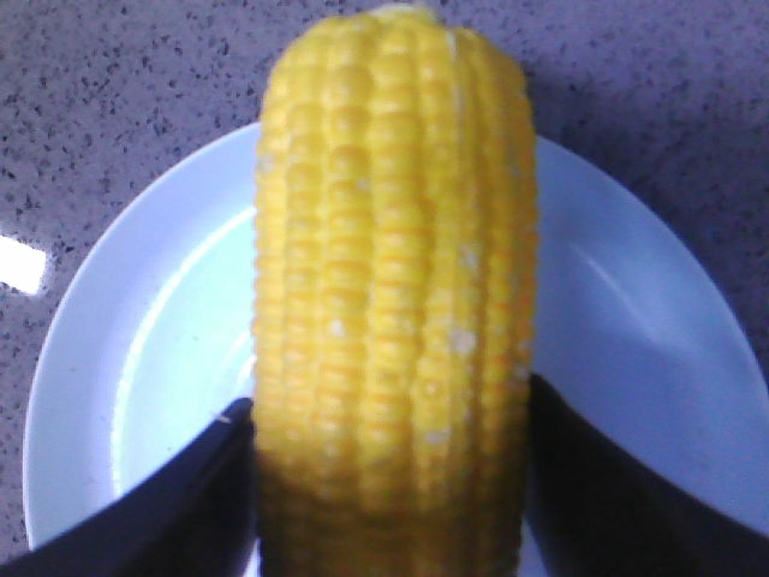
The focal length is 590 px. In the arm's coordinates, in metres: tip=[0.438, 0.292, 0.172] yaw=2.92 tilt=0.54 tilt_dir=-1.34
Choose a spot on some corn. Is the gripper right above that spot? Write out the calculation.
Corn: pixel (397, 198)
Spot straight below the gripper: (395, 437)
Gap right in the picture ~ 0.008 m
Gap up in the picture ~ 0.040 m
Picture right, in the arm's axes = (cos(yaw), sin(yaw)) = (cos(2.92), sin(2.92)) = (-0.976, 0.220)
Picture up, in the arm's axes = (-sin(yaw), cos(yaw)) = (-0.220, -0.976)
Move = gap right * picture right + gap up * picture up = 0.008 * (-0.976, 0.220) + 0.040 * (-0.220, -0.976) = (-0.017, -0.037) m
Target = tip + move = (0.438, 0.292) + (-0.017, -0.037) = (0.421, 0.255) m
Distance to move = sqrt((-0.017)**2 + (-0.037)**2) = 0.041 m
Lined up (within 0.02 m)? 0.041 >= 0.02, so no
